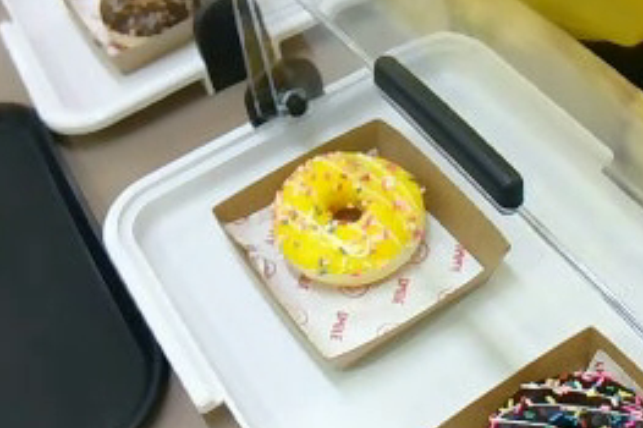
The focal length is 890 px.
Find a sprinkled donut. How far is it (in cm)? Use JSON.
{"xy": [348, 216], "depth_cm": 54.1}
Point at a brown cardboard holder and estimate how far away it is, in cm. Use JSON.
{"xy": [377, 135], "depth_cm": 58.9}
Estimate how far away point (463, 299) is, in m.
0.52
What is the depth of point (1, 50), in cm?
73.3
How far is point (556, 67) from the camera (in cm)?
40.9
